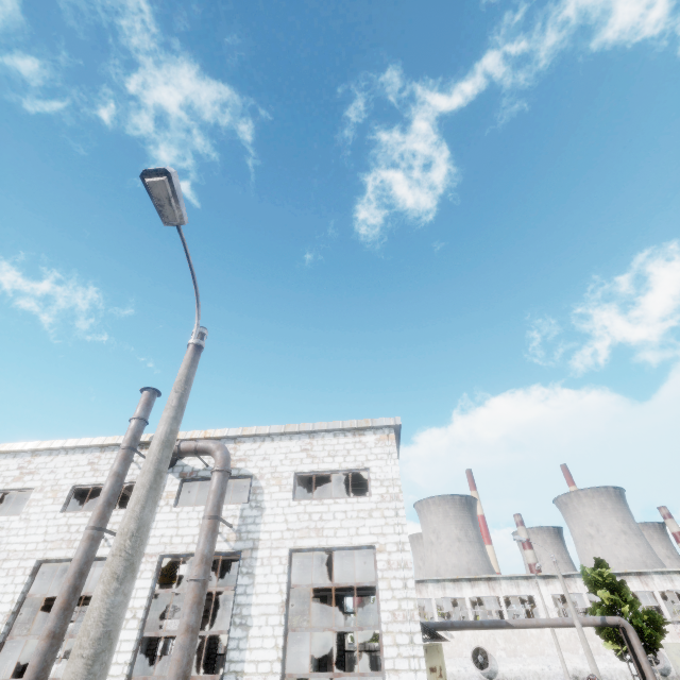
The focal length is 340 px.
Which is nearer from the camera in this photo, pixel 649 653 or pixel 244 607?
pixel 244 607

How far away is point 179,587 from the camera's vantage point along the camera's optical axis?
2583cm

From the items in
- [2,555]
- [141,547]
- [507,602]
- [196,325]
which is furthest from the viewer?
[507,602]

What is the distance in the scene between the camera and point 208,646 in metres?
24.0

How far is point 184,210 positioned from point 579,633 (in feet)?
109

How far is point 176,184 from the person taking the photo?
17.7ft

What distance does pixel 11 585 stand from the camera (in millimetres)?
11523

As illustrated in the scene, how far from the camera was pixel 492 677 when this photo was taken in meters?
37.3

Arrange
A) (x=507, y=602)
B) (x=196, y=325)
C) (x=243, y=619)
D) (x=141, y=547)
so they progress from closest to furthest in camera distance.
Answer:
(x=141, y=547) < (x=196, y=325) < (x=243, y=619) < (x=507, y=602)

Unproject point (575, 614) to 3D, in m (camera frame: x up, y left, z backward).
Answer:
(-18.69, -16.02, -23.14)

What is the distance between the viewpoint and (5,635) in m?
10.8

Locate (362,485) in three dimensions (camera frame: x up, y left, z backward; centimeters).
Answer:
(-849, -134, -1991)

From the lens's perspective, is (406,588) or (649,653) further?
(649,653)

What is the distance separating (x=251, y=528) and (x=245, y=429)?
12.3ft

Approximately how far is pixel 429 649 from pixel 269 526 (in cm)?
1048

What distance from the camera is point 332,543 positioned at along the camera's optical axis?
11.4 metres

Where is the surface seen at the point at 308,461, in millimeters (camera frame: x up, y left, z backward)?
(-4744, 1222, -13258)

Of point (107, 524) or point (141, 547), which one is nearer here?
point (141, 547)

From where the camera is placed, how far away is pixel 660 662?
120 feet

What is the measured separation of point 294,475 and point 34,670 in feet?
27.4

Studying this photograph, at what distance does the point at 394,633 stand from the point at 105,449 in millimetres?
13051

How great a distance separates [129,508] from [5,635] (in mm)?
12684

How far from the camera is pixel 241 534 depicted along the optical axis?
11.8 metres
